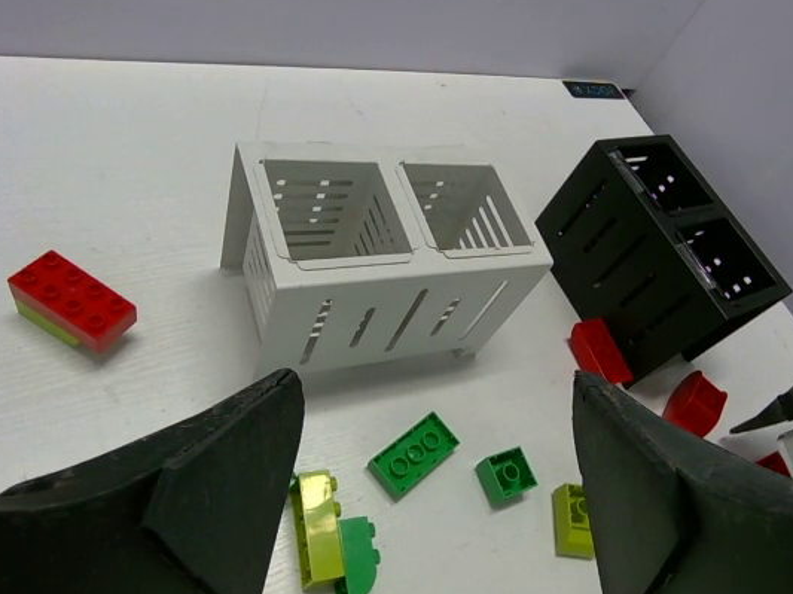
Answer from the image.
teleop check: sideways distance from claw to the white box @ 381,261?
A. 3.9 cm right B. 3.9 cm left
B
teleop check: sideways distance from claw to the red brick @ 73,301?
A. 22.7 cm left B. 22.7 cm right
A
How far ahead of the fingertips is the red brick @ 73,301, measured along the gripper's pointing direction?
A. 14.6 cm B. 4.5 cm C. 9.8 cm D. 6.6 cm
A
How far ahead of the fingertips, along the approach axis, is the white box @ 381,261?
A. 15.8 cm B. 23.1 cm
A
